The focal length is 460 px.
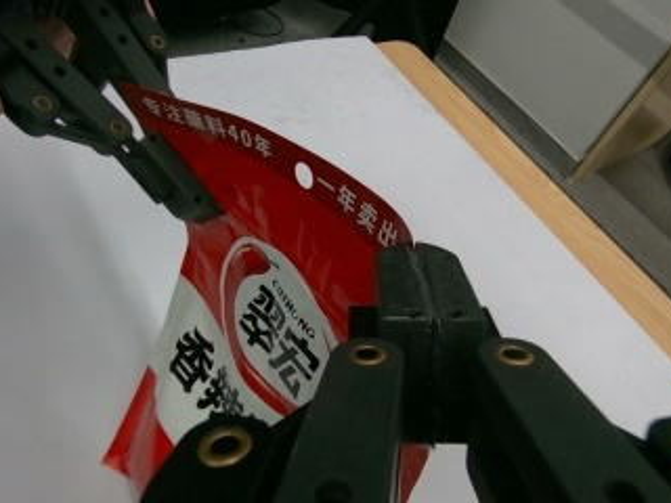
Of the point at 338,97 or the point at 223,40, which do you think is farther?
the point at 223,40

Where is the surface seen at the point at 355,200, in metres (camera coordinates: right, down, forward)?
(0.006, -0.015, 0.131)

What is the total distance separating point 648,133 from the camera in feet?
4.939

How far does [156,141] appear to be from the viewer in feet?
0.575

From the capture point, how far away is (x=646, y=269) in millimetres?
1293

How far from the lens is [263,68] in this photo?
0.507 metres

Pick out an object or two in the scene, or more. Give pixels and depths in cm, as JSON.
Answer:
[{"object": "packet", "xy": [263, 260], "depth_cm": 17.7}]

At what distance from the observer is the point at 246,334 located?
0.191 m

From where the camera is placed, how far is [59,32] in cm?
17.9

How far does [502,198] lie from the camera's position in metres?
0.452

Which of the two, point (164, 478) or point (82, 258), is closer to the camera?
point (164, 478)

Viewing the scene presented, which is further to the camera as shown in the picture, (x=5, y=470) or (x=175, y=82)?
(x=175, y=82)

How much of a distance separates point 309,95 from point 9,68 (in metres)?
0.363

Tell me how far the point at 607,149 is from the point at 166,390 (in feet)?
5.121

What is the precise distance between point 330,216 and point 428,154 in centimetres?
35.4

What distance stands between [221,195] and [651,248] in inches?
61.35

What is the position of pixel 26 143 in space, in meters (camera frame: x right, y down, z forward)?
(-0.249, -0.087, 0.387)

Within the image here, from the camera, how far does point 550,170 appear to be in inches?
58.21
